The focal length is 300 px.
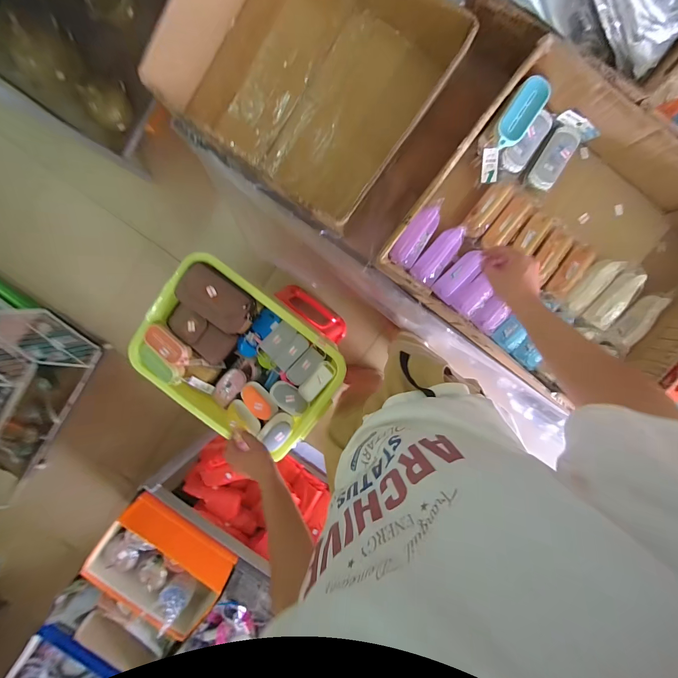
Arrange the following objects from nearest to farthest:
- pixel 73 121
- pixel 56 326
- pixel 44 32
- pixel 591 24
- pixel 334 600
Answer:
pixel 334 600, pixel 591 24, pixel 44 32, pixel 73 121, pixel 56 326

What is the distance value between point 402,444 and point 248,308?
0.509 meters

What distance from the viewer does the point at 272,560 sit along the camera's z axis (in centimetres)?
53.0

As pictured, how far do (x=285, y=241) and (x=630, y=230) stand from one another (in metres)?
1.078

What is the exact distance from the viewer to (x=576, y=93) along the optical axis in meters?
0.586

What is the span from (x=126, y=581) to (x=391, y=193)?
1.241 metres

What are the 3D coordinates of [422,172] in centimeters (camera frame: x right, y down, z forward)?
(19.0, -38.1, 68.9)

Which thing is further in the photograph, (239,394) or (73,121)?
(73,121)

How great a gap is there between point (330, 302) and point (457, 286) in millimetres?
882

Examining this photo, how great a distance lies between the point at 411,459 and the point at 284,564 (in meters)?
0.349

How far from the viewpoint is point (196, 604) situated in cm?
88.8

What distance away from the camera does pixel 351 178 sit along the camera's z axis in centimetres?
71.2

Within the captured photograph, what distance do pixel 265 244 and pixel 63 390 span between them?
139.9 centimetres

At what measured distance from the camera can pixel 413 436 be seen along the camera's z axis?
40.9cm

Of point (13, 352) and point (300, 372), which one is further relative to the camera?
point (13, 352)

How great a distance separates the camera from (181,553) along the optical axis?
81.8 cm

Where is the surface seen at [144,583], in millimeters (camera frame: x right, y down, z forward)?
(-533, 670, 824)

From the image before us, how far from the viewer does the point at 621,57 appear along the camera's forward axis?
56.1 centimetres

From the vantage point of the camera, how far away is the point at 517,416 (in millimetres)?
1215

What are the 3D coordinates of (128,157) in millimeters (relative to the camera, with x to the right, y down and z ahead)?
(-874, -753, 1247)

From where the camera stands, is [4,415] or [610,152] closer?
[610,152]

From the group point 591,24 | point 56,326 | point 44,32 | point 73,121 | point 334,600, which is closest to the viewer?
point 334,600

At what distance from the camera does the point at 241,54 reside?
26.74 inches
